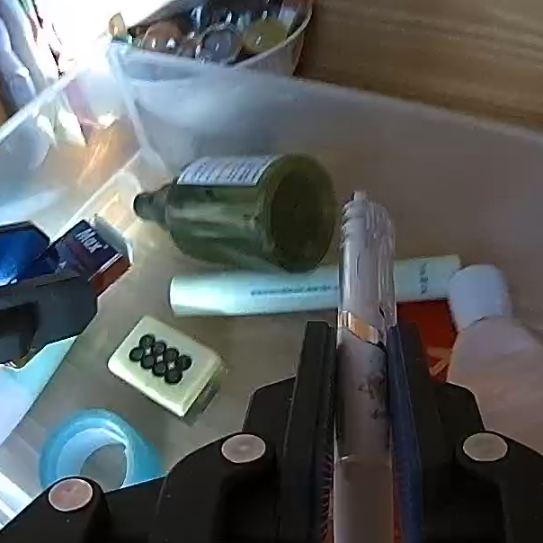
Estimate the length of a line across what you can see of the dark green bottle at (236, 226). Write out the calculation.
Physical size ~ 3.8 cm
Endpoints: (236, 156), (236, 266)
Apparent size = 266 - 156 = 110 px
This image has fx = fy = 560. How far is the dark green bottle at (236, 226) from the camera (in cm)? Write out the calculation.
Depth = focal length * physical size / apparent size = 560 * 3.8 / 110 = 19.3 cm
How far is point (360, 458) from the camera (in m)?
0.102
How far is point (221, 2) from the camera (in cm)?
25.8
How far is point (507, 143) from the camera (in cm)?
16.1
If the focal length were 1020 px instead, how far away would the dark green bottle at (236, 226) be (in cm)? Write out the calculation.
Depth = focal length * physical size / apparent size = 1020 * 3.8 / 110 = 35.2 cm
